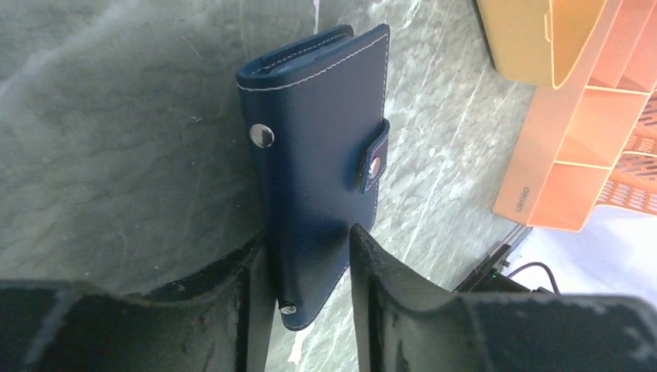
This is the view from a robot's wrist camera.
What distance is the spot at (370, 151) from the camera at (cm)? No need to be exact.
13 cm.
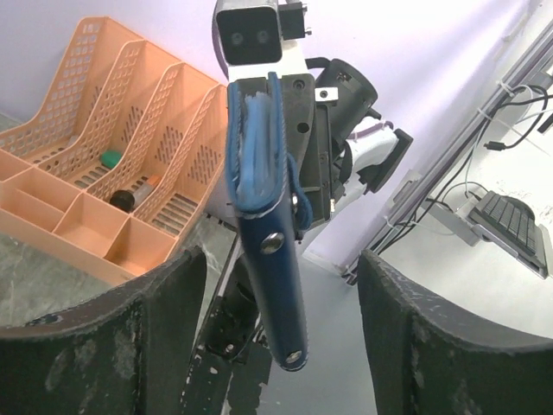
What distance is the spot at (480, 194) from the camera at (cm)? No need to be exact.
81 cm.
